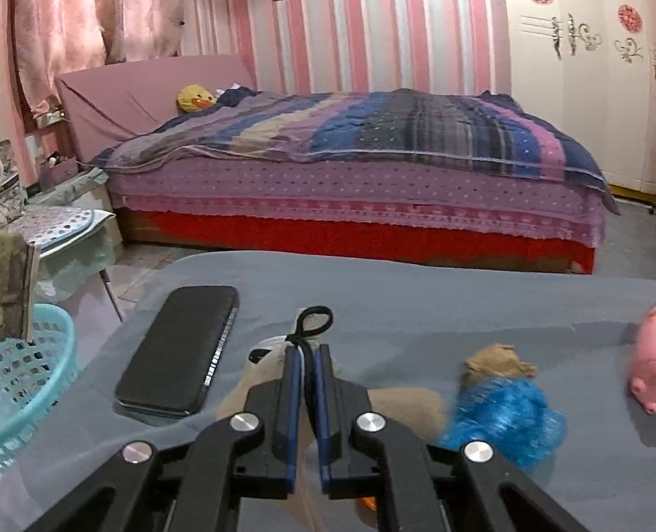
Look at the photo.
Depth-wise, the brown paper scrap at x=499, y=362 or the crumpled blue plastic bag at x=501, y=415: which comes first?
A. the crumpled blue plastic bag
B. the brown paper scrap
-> A
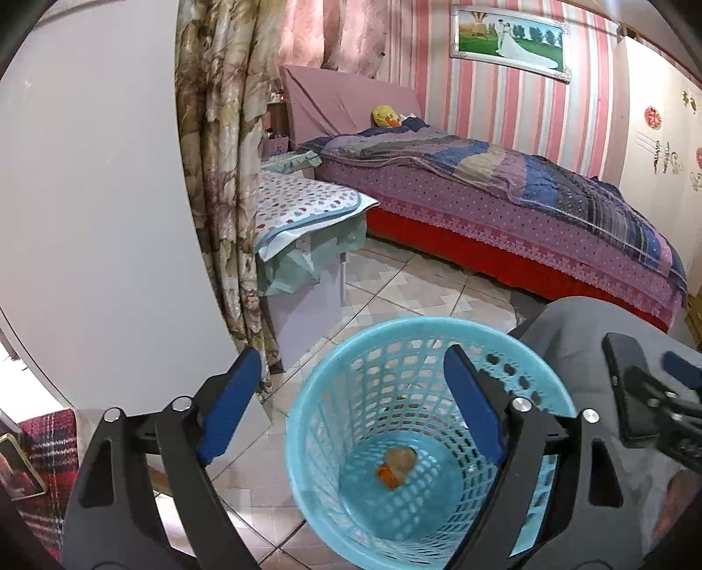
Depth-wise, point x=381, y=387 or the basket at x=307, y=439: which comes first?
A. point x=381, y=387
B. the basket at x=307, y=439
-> B
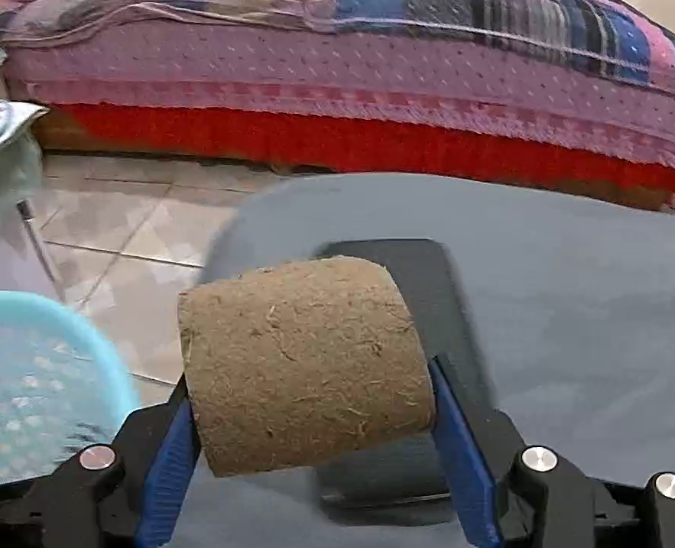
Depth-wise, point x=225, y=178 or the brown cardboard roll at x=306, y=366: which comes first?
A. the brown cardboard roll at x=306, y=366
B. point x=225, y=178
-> A
